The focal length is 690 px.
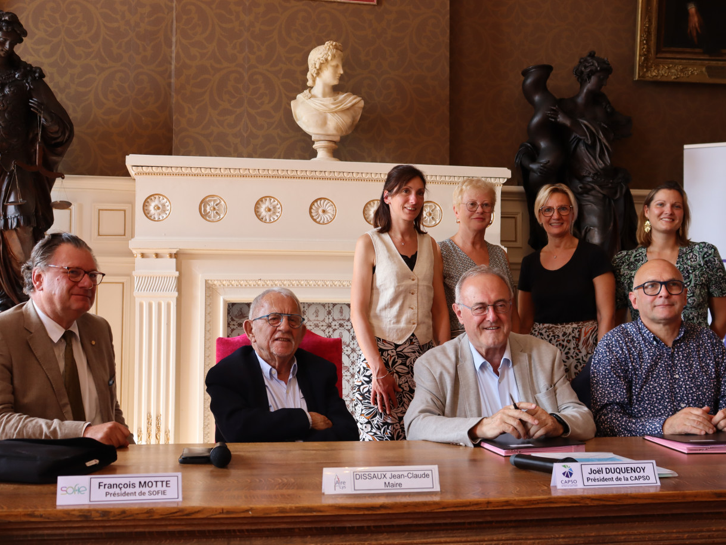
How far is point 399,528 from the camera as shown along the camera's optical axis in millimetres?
1145

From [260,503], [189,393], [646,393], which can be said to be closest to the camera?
[260,503]

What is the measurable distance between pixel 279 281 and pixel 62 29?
7.14 ft

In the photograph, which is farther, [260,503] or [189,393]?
[189,393]

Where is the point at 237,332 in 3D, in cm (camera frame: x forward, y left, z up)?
(399, 72, -35)

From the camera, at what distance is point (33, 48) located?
4.32 meters

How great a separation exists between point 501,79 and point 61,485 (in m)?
4.34

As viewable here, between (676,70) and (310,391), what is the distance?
4.09 m

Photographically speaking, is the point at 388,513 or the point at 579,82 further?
the point at 579,82

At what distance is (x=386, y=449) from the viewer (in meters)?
1.61

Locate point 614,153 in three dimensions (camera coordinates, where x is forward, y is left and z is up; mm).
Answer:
(4950, -1782, 846)

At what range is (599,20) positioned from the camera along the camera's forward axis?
4.95 meters

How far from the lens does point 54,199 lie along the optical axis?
4.20 metres

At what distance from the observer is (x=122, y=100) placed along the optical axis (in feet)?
14.5

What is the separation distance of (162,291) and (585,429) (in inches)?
100

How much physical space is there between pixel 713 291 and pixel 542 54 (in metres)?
2.78

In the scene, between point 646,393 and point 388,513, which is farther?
point 646,393

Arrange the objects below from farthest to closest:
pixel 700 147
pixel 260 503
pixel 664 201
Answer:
pixel 700 147
pixel 664 201
pixel 260 503

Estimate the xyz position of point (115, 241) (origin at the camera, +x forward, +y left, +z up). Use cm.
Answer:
(426, 153, 19)

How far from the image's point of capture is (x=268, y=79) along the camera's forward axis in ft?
14.0

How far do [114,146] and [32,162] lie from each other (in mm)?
729

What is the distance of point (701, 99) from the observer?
507 cm

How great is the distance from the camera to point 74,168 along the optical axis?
14.3 ft
